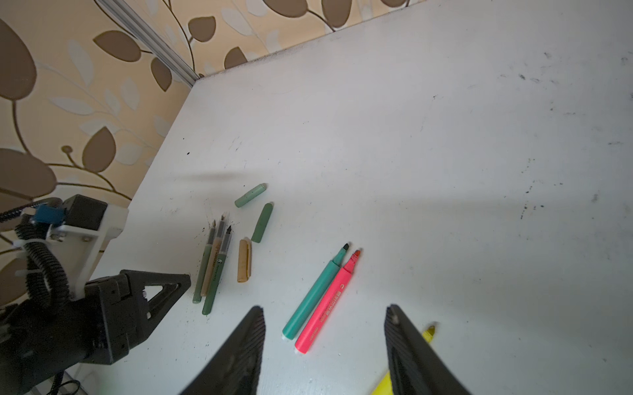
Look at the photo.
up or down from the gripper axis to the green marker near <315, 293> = down
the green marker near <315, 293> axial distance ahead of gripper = 12.2 cm
